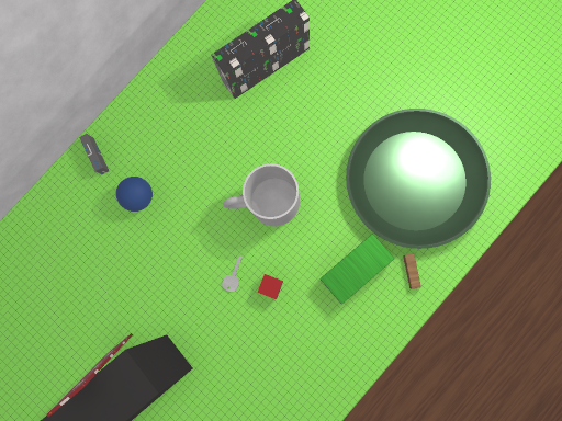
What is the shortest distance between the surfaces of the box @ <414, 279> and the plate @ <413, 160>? approx. 1.0 cm
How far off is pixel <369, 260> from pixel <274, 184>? approx. 19.6 cm
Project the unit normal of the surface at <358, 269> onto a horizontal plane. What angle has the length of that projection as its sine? approx. 0°
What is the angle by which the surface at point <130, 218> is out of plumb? approx. 90°
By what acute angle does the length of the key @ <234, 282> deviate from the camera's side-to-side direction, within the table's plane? approx. 69°
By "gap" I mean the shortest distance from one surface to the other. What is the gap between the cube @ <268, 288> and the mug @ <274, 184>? approx. 7.8 cm
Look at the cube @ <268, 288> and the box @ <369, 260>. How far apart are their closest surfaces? approx. 5.7 cm
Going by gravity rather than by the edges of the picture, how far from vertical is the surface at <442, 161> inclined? approx. 90°
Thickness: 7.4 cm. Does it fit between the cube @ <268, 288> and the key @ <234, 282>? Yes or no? no
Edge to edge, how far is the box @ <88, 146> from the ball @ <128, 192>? approx. 4.1 cm
